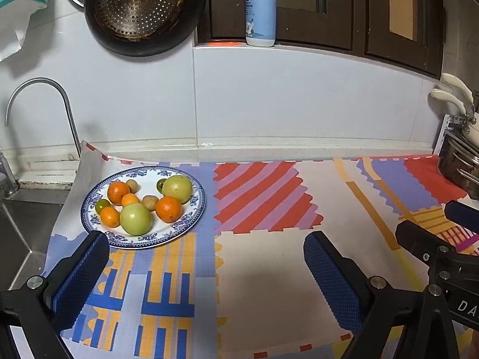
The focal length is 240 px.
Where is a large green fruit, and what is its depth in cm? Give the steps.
Pixel: (135, 217)
Edge pixels: (136, 202), (136, 235)
Span in the image = 235 - 202 = 33 px
Physical span: about 4.8 cm
Distance = focal length * physical span / span in the image = 240 * 4.8 / 33 = 34.9 cm
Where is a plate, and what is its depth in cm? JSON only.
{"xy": [161, 233], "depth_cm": 33.0}
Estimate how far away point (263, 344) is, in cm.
19.1
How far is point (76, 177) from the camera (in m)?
0.376
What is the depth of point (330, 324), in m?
0.196
